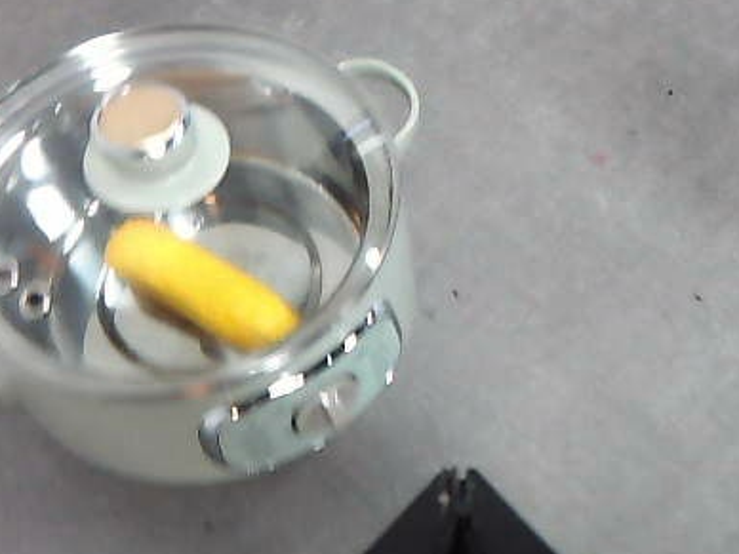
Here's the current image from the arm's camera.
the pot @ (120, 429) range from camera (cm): 44.6
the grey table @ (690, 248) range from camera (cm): 59.6
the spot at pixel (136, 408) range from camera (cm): 42.0
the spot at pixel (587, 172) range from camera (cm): 63.7
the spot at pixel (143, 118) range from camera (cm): 42.2
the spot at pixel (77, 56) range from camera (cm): 51.5
